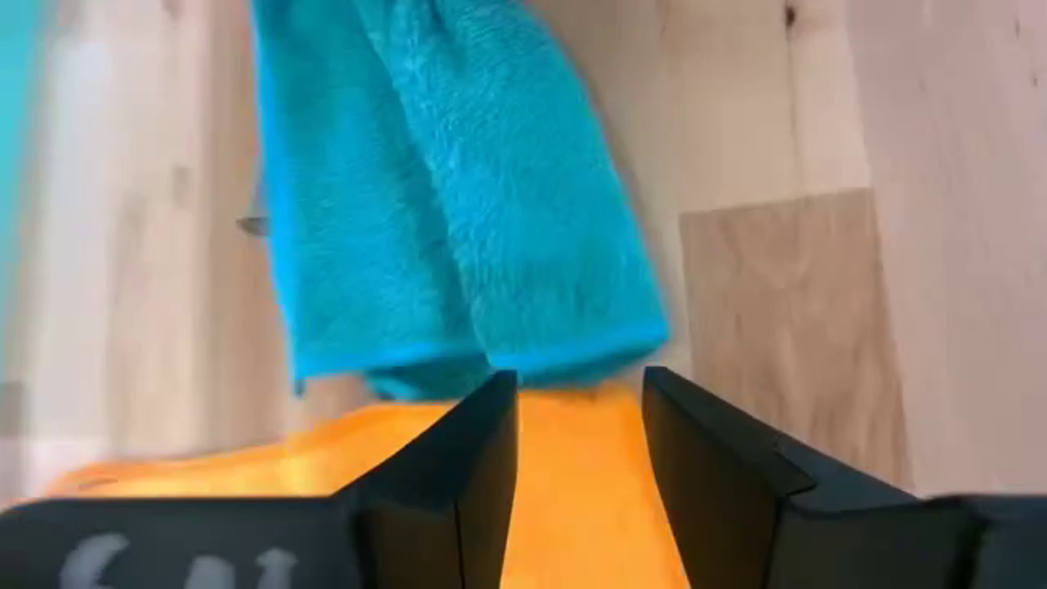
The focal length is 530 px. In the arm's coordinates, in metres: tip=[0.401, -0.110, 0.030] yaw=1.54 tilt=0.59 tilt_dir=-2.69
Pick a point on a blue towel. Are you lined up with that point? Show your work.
Blue towel: at (475, 72)
Spot straight below the gripper: (605, 391)
Error right in the image ≈ -0.035 m
Error up in the image ≈ 0.095 m
Image right, in the arm's axes = (cos(yaw), sin(yaw)) = (cos(1.54), sin(1.54)) = (0.031, 1.000)
Image up, in the arm's axes = (-sin(yaw), cos(yaw)) = (-1.000, 0.031)
Move = error right · image right + error up · image up = -0.035 · (0.031, 1.000) + 0.095 · (-1.000, 0.031) = (-0.096, -0.032) m
Goal = tip + move = (0.401, -0.110) + (-0.096, -0.032) = (0.305, -0.142) m
Distance to move = √((-0.096)² + (-0.032)²) = 0.101 m
Lined up (within 0.02 m)? 0.101 ≥ 0.02, so no
